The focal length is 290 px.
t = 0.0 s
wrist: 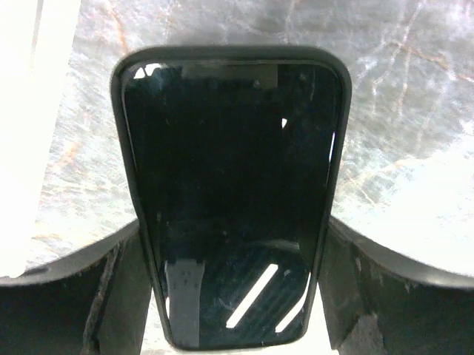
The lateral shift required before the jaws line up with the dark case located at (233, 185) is 1 millimetre left.
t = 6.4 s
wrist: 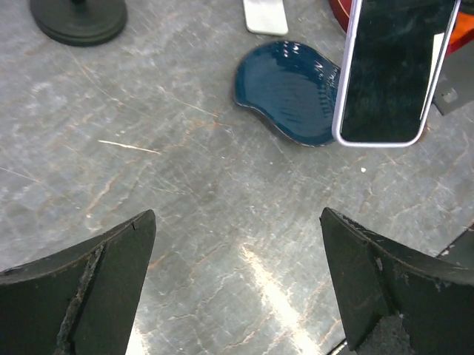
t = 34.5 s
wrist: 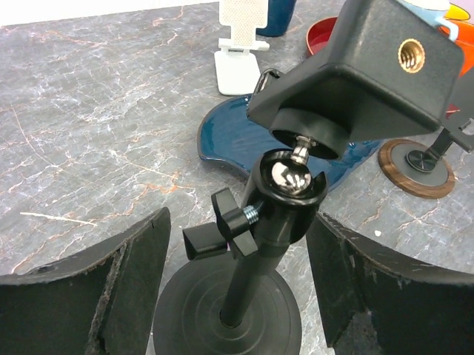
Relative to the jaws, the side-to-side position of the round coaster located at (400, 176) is 190 millimetres right.
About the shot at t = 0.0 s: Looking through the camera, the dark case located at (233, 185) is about 107 millimetres away.
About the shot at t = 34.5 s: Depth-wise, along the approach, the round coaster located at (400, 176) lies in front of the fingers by 138 millimetres.
